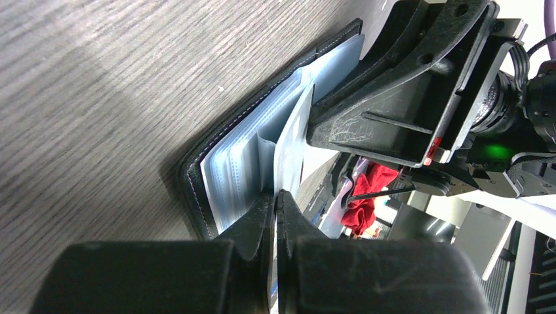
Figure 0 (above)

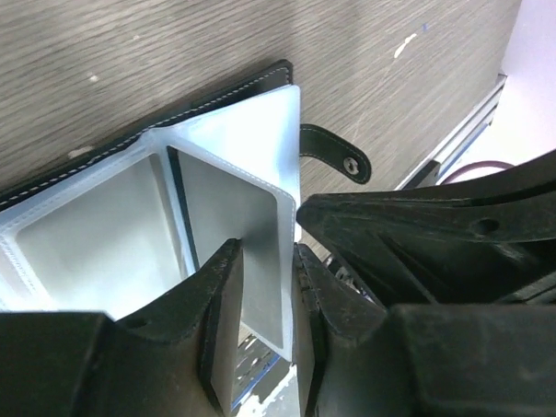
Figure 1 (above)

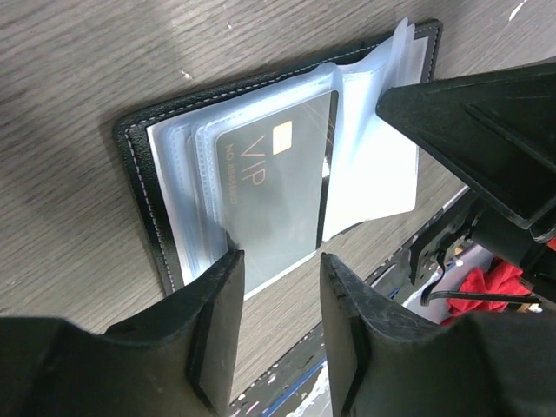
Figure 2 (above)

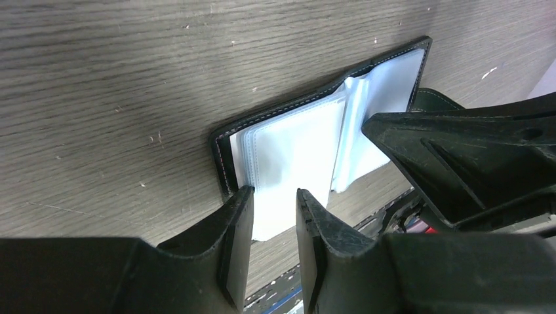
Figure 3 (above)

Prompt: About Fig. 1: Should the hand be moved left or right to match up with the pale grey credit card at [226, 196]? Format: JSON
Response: {"answer": "left"}

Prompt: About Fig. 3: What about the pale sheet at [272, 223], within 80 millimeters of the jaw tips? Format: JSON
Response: {"answer": true}

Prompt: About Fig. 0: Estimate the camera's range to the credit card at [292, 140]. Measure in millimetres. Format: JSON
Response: {"answer_mm": 146}

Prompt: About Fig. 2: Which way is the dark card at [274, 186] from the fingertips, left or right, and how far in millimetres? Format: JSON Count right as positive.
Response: {"right_mm": -2}

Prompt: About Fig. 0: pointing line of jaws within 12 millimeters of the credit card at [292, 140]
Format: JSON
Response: {"answer": false}

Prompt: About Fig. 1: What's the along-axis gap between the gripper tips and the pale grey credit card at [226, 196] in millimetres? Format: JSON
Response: {"answer_mm": 8}

